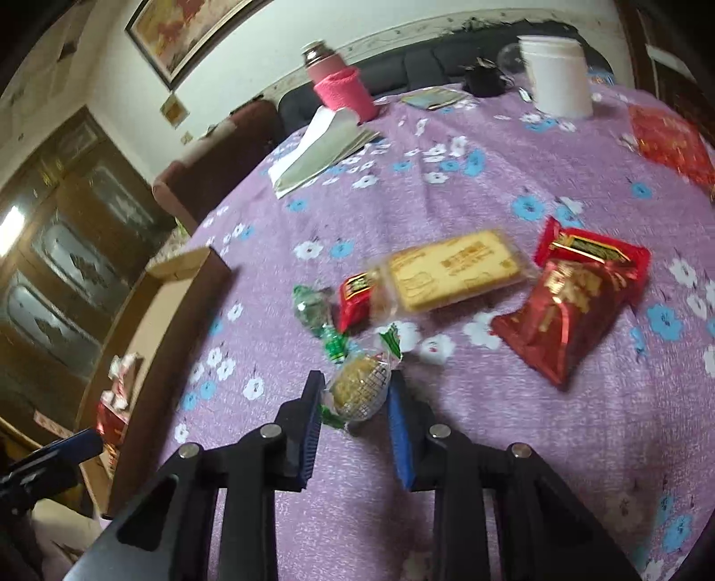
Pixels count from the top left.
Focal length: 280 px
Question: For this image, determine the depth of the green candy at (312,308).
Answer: The camera is 6.6 inches from the green candy at (312,308).

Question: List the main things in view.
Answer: Wrapped candies, a biscuit pack, red packets, an open box, a folded cloth, a pink container and a white tub are on or beside a floral tablecloth.

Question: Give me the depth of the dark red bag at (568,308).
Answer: Roughly 3.3 inches.

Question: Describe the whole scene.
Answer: A gripper holds a wrapped candy above a table covered with a purple floral cloth, with more snacks lying nearby. An open box with red-wrapped items is on the left, and a white tub and a pink container are towards the back. Behind the table are dark seating, a framed picture on the wall and a wooden door with glass panels.

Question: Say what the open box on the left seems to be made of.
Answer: Brown cardboard

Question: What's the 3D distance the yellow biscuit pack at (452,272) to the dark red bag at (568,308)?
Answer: Straight line: 2.4 inches.

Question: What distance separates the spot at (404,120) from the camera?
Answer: 12.9 inches.

